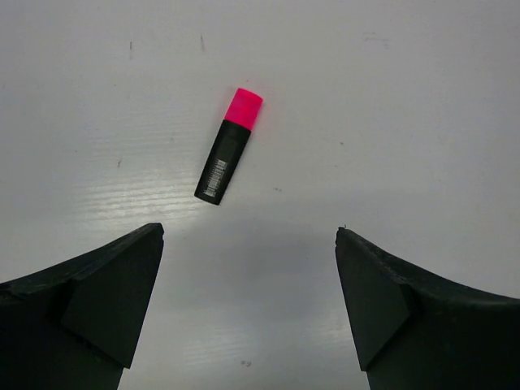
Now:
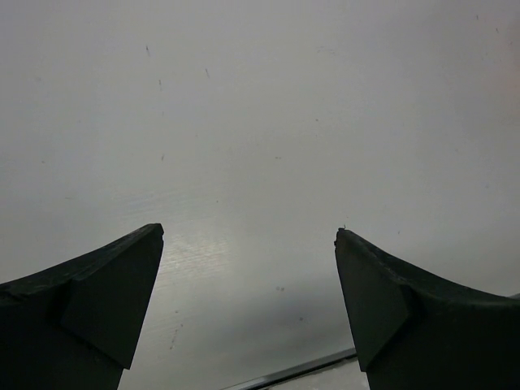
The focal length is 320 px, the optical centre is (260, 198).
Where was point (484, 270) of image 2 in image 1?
hidden
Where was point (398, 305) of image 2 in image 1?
on the gripper
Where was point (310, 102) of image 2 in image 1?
[338, 119]
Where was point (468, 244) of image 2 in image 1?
hidden
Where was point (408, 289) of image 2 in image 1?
on the gripper
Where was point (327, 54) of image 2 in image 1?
[377, 51]
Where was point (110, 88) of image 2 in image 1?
[59, 44]
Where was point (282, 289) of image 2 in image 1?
[248, 365]
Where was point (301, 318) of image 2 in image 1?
out of view
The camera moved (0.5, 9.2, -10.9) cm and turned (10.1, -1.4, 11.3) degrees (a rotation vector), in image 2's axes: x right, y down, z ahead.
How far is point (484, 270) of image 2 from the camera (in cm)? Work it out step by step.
Match in image 1: hidden, so can't triangulate
Depth by eye ~ 39.2 cm
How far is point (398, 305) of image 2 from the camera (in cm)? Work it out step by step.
Match in image 1: it moves with the camera, so can't triangulate
Depth by eye ~ 8.0 cm
